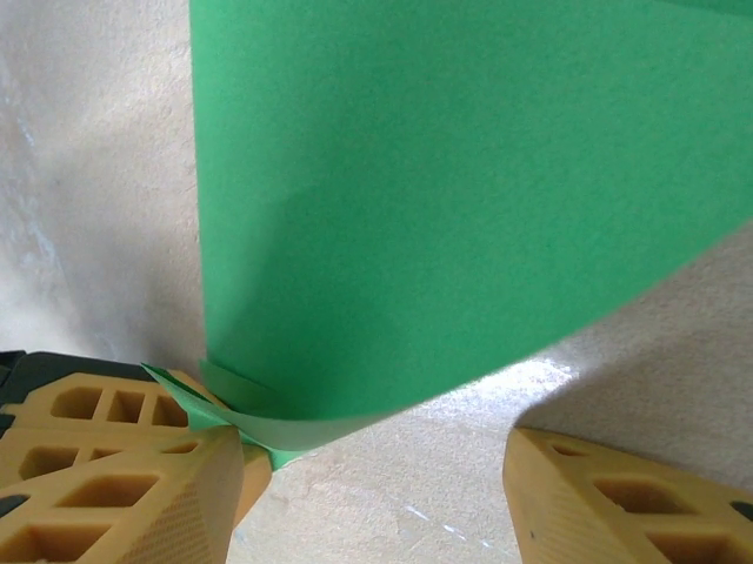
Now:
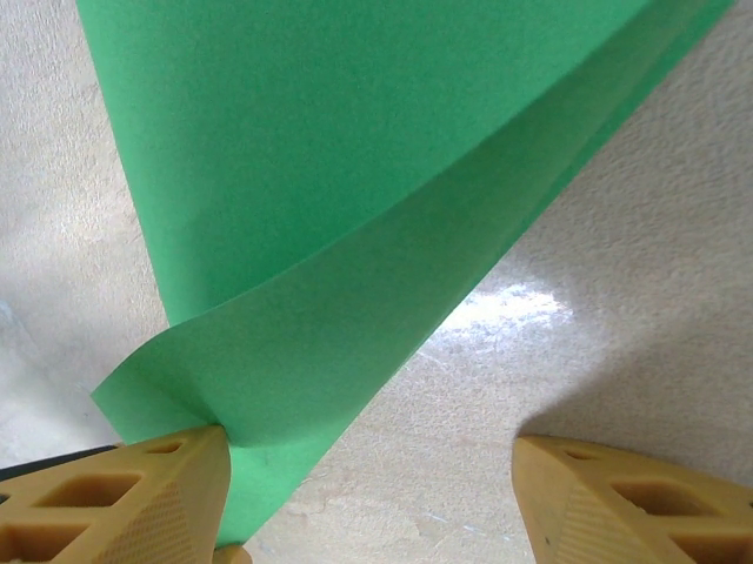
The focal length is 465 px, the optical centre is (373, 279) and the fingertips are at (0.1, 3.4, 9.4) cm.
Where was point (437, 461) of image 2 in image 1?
[429, 448]
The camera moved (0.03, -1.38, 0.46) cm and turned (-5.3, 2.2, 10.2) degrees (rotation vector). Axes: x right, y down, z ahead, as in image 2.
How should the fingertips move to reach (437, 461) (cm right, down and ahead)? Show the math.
Match in image 1: (429, 448)
Lens distortion: small
With the camera's turn undone = (429, 448) rotated by (5.3, -2.2, -10.2) degrees = (434, 390)
Shift in y = 390 − 461 = -71 px
Pixels from centre = 390 − 279 = 111 px
Depth = (focal length × move down − pixels from centre × move ahead) / shift = (465 × (-1.38) − 111 × 0.46) / (-71) = (-641.7 − 51.06) / (-71) = -692.76 / (-71) = 9.8 cm
Right of the camera = (x − centre x) × depth / focal length = (437 − 373) × 9.8 / 465 = 1.3 cm
Down from the camera = (y − centre y) × depth / focal length = (461 − 279) × 9.8 / 465 = 3.8 cm
Offset = (right, down, depth) − fingertips = (1.3, 3.8, 9.8) − (0.1, 3.4, 9.4) = (1.2, 0.4, 0.4) cm
Would the fingertips close on that exact spot? yes
